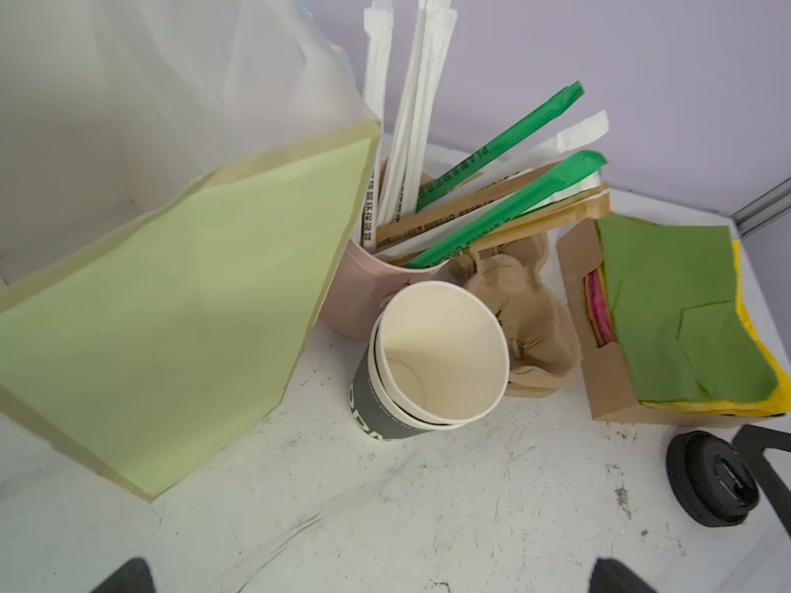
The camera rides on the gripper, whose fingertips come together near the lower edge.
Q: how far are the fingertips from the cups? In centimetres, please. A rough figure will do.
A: 26
